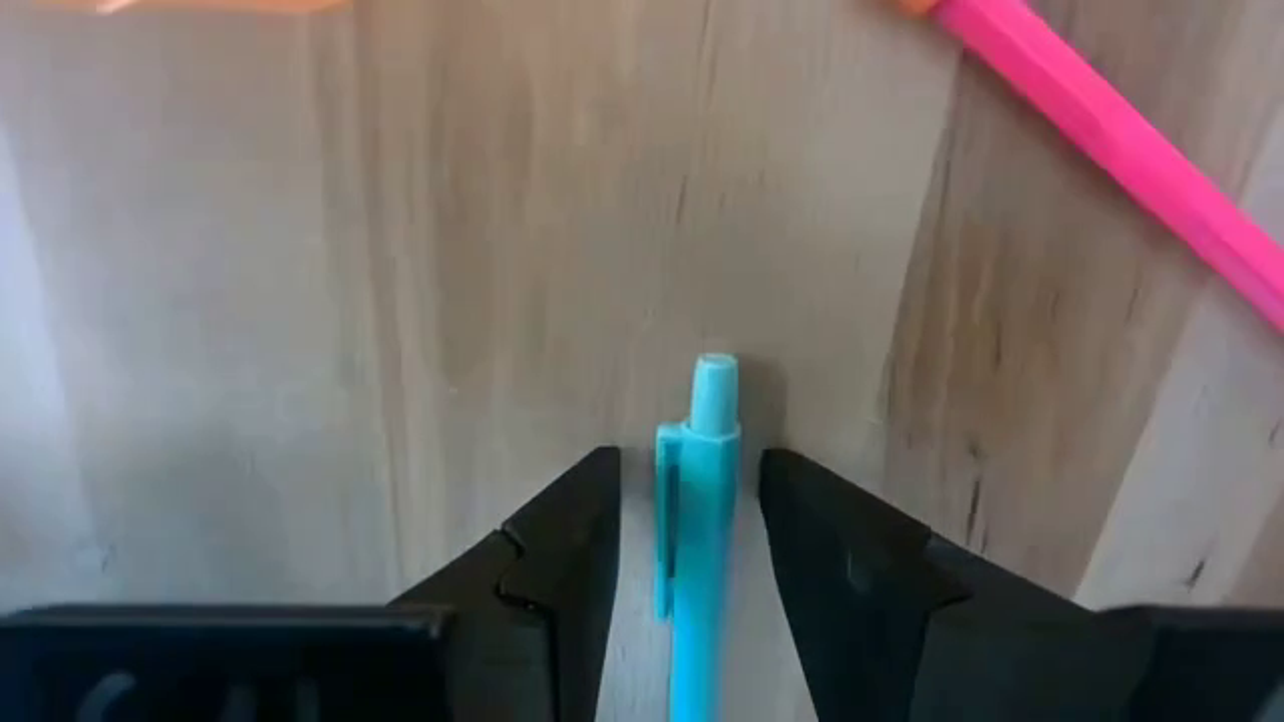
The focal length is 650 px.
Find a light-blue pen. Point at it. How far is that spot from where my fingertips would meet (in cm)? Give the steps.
Where the fingertips would meet: pixel (706, 480), depth ≈ 11.0 cm
Light-blue pen: pixel (699, 526), depth ≈ 10.3 cm
Ahead = object depth - fingertip depth = 10.3 - 11.0 = -0.7 cm
Right of the fingertips ≈ -0.2 cm
Down from the fingertips ≈ 0.6 cm
Total distance = √(ahead² + right² + down²) = √((-0.7)² + (-0.2)² + 0.6²) = 0.9 cm
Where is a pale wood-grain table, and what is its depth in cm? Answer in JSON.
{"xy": [239, 343], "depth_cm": 10.1}
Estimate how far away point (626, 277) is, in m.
0.095
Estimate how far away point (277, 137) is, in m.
0.090
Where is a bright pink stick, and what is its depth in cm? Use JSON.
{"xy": [1114, 149], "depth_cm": 8.2}
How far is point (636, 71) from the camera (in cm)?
8.5
